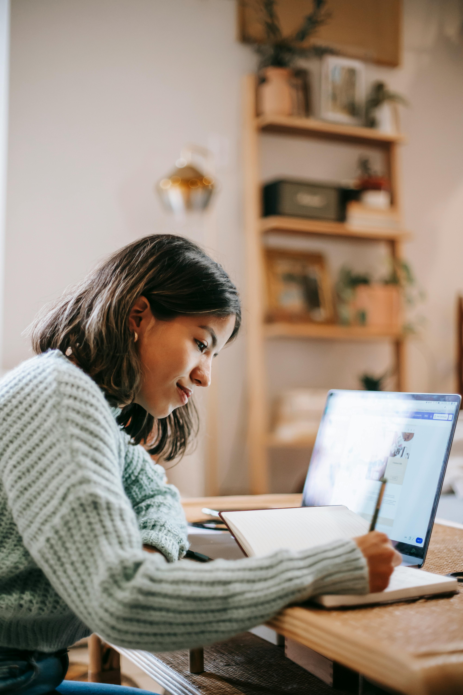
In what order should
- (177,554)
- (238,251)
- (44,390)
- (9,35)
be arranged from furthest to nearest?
(238,251)
(9,35)
(177,554)
(44,390)

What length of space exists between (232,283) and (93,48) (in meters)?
2.22

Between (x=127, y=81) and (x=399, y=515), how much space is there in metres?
2.48

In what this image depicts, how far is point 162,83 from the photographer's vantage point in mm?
2918

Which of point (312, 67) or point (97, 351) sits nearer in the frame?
point (97, 351)

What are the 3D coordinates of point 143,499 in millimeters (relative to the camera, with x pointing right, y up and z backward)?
(-154, -266, -1122)

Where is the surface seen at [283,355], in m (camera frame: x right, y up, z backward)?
(0.25, -0.04, -3.12)

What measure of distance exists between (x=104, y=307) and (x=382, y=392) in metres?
0.50

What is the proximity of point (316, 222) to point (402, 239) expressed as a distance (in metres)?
0.55

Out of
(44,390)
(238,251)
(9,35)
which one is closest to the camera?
(44,390)

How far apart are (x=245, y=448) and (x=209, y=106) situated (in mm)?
1617

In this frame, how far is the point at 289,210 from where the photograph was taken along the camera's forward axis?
9.54 ft

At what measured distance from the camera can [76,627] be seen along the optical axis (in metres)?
0.87

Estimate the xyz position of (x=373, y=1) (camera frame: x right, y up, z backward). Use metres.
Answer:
(0.73, 1.77, -3.29)

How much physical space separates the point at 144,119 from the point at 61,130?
39 centimetres

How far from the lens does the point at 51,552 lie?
25.8 inches

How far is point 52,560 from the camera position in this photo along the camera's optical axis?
65cm

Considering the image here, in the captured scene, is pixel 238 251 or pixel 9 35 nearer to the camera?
pixel 9 35

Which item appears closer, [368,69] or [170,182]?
[170,182]

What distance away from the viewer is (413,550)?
0.91 metres

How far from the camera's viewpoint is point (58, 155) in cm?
270

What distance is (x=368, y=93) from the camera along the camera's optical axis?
3.33 m

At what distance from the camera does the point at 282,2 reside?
121 inches
